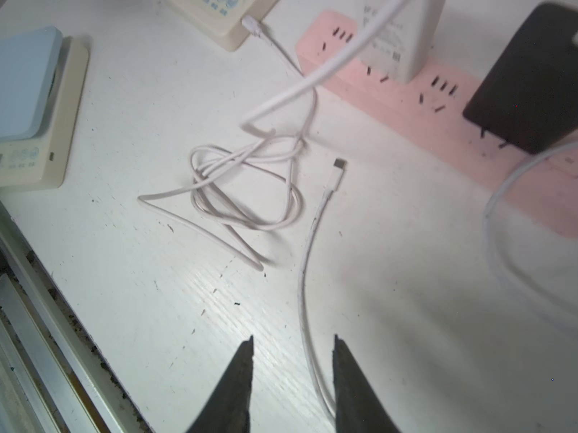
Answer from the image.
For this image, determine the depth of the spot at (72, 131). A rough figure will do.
about 28 centimetres

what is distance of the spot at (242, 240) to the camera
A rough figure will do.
about 20 centimetres

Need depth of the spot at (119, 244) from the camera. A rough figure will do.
about 24 centimetres

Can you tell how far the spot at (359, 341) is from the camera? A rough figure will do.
about 17 centimetres

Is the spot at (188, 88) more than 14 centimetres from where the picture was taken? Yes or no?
yes

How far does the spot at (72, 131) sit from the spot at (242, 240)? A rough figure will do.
about 25 centimetres

